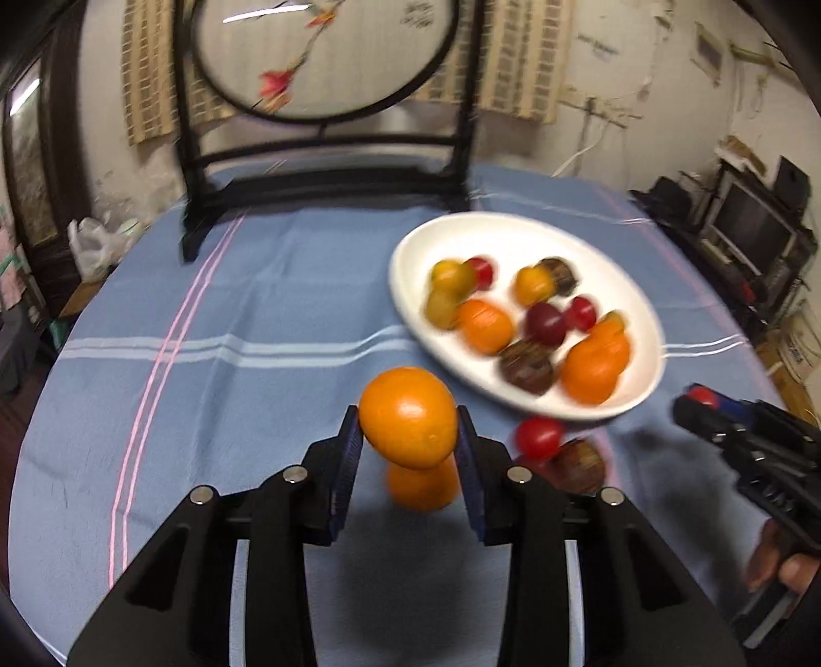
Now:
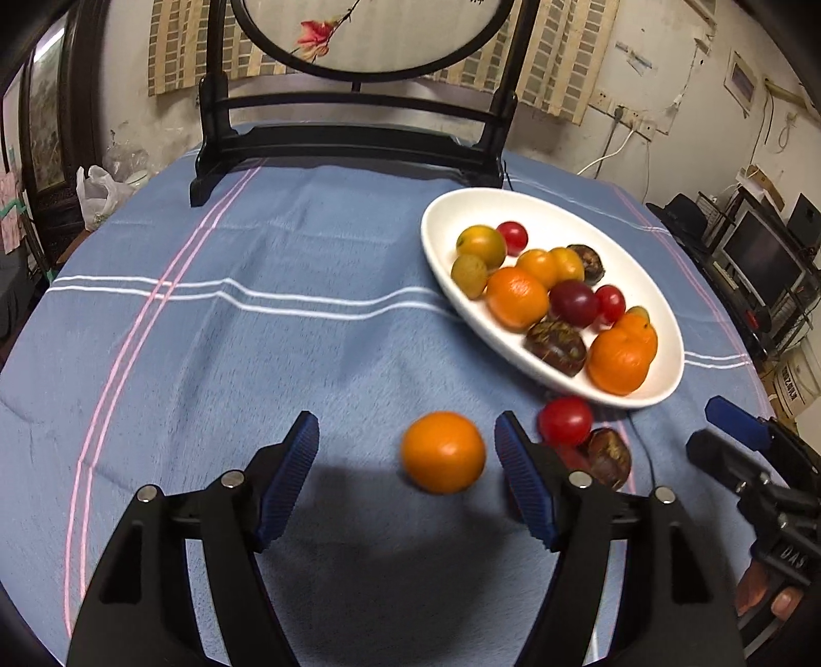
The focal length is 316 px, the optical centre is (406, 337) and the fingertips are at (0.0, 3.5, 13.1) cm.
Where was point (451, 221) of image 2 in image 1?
[424, 254]
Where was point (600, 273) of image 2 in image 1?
[572, 284]
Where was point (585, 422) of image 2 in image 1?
[554, 437]
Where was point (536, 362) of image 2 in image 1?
[504, 388]
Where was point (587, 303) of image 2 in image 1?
[555, 322]
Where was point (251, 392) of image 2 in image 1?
[257, 439]
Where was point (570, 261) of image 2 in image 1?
[538, 280]
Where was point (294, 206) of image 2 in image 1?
[279, 255]
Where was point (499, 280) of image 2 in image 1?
[466, 312]
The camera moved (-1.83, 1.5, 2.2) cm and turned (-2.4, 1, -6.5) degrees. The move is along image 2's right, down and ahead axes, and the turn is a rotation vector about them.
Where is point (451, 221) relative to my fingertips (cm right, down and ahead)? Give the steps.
In image 1: (424, 254)
Lens distortion: too large to triangulate
Depth by eye ≈ 25.9 cm
Right of the camera ≈ 4.0 cm
Down from the camera ≈ -10.0 cm
From the fingertips = (right, down, depth) - fingertips = (4.0, -10.0, 25.9) - (0.0, 3.5, 13.1) = (4.0, -13.5, 12.8) cm
Between the fingers? no
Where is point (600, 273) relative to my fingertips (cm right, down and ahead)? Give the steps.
In image 1: (572, 284)
Lens distortion: too large to triangulate
Depth by eye ≈ 25.2 cm
Right of the camera ≈ 18.3 cm
Down from the camera ≈ -6.0 cm
From the fingertips = (right, down, depth) - fingertips = (18.3, -6.0, 25.2) - (0.0, 3.5, 13.1) = (18.3, -9.5, 12.1) cm
Between the fingers? no
